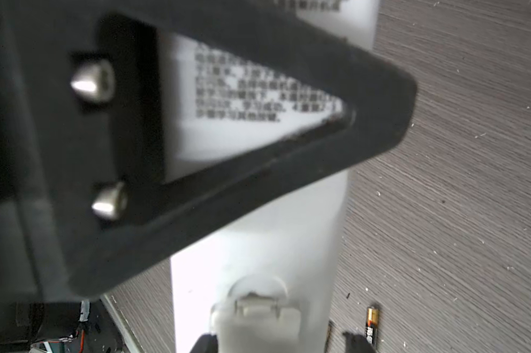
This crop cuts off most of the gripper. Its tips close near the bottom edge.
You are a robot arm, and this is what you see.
Could you work out how far sideways the hand must move to line up with the battery @ (372,311)? Right: 8.0 centimetres.
Along the viewing direction, how far away is the battery @ (372,311)? 31.6 centimetres.
